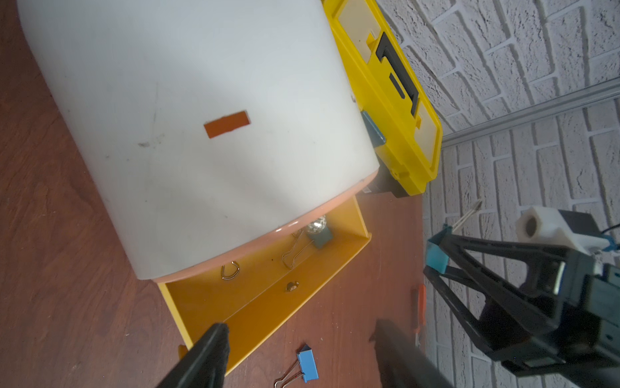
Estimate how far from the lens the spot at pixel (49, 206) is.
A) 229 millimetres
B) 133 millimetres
A) 229 millimetres
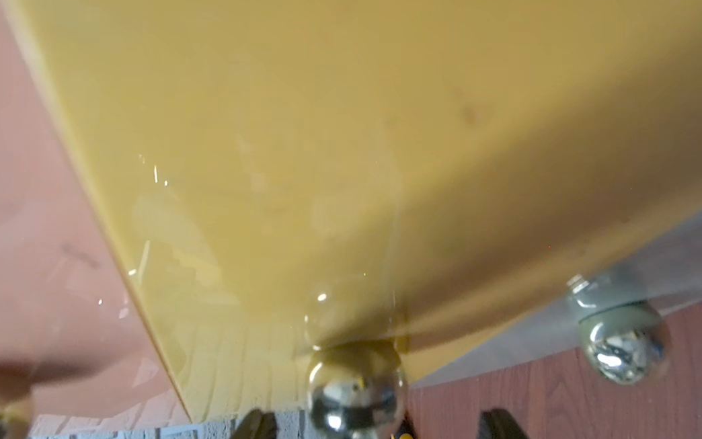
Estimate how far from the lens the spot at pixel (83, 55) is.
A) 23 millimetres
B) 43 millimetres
B) 43 millimetres
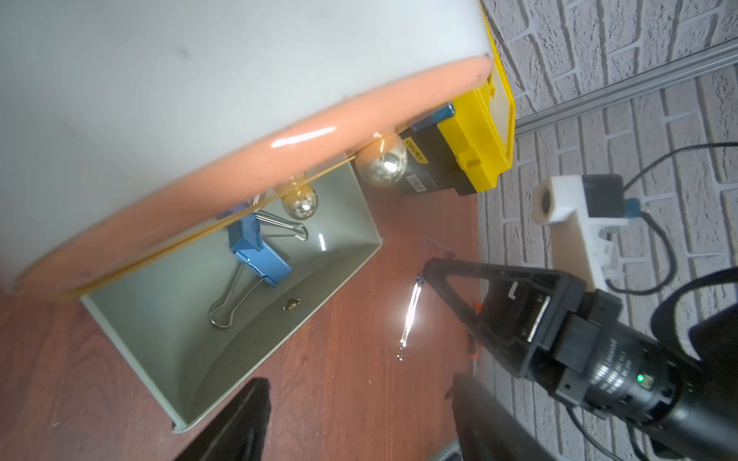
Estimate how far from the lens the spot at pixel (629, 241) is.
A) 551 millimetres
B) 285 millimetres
A) 551 millimetres
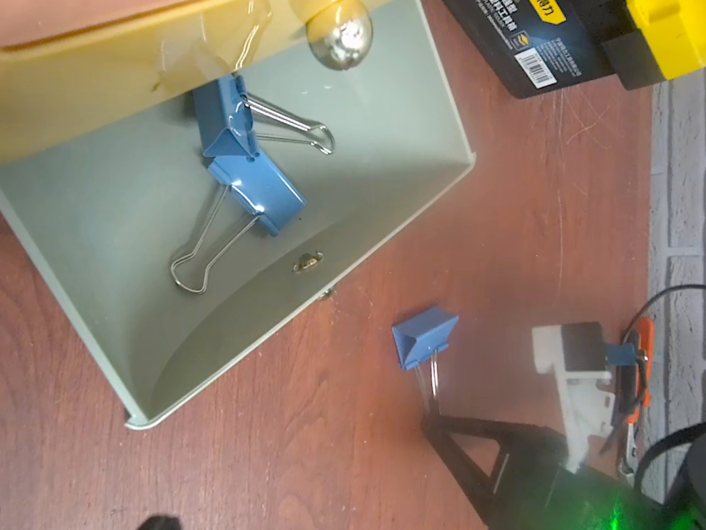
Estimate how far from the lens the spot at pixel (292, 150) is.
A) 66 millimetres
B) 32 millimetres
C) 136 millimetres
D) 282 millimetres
D) 282 millimetres
